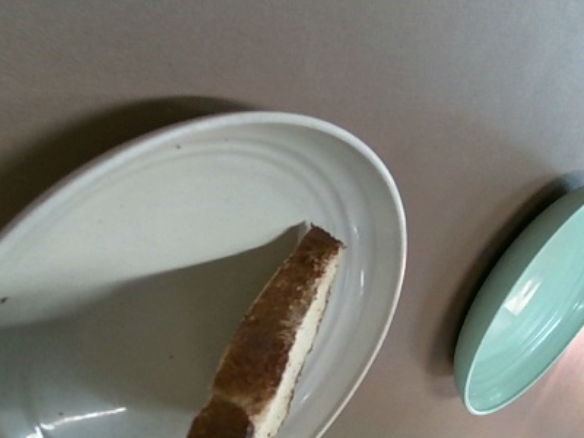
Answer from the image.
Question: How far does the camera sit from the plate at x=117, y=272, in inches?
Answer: Roughly 6.9 inches from the viewpoint.

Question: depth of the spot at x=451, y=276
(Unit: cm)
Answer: It's about 35.0 centimetres away.

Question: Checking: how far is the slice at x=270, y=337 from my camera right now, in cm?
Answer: About 17.5 centimetres.

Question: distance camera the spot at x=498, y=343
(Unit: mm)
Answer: It's 450 millimetres away.

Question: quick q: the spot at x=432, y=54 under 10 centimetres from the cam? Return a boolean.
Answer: false

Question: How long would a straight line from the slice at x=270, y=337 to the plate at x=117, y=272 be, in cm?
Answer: roughly 5.3 centimetres

